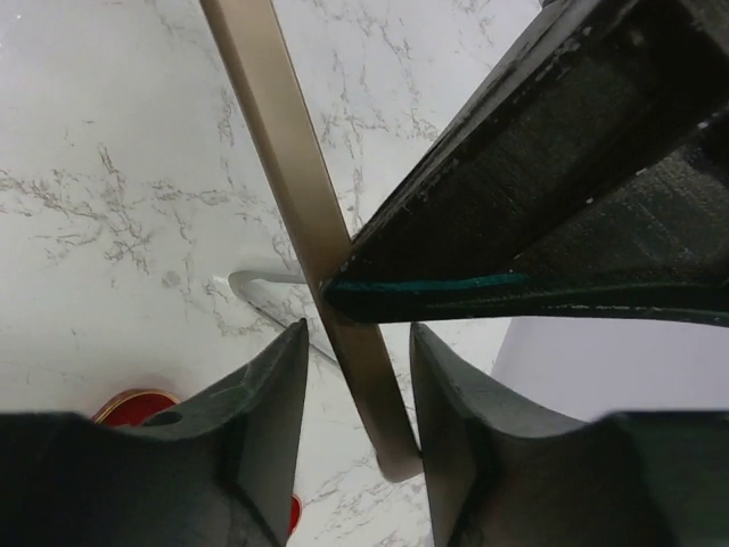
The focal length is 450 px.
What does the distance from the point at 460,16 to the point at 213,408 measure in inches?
20.22

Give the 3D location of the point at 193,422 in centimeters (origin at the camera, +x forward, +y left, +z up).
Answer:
(7.3, 2.8, -2.4)

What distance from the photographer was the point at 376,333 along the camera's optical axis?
113 mm

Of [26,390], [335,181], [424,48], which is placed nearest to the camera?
[26,390]

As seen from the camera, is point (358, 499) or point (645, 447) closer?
point (645, 447)

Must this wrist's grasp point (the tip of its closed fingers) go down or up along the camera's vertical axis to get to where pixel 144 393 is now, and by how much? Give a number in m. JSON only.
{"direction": "down", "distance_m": 0.062}

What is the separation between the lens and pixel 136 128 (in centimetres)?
28.1

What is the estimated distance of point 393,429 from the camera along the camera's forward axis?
124 mm

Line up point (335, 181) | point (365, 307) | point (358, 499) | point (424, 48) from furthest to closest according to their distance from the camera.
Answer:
point (358, 499) → point (424, 48) → point (335, 181) → point (365, 307)

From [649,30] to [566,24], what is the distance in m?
0.014

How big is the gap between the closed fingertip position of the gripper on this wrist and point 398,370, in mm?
391

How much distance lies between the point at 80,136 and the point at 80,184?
2.8 centimetres

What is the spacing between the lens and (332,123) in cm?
38.6

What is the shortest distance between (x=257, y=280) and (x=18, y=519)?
1.125ft

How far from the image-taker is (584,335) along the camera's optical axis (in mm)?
658

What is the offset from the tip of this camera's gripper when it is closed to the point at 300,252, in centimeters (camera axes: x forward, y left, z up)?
(-4.7, 1.2, 2.6)

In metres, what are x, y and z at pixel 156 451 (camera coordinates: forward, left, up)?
(0.044, 0.020, -0.018)

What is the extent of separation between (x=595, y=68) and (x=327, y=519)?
528 mm

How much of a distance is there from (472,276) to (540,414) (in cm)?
3.0

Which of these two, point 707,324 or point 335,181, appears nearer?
point 707,324

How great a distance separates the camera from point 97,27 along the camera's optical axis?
0.256 meters

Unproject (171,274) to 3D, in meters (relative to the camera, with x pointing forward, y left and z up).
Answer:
(0.315, 0.136, 0.000)

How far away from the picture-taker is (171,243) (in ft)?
1.020

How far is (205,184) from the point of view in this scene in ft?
1.047

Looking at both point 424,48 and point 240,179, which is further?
point 424,48

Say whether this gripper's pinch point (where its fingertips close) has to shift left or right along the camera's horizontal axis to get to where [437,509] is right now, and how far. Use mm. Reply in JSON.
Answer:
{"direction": "right", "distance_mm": 18}

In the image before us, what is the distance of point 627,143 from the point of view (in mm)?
77
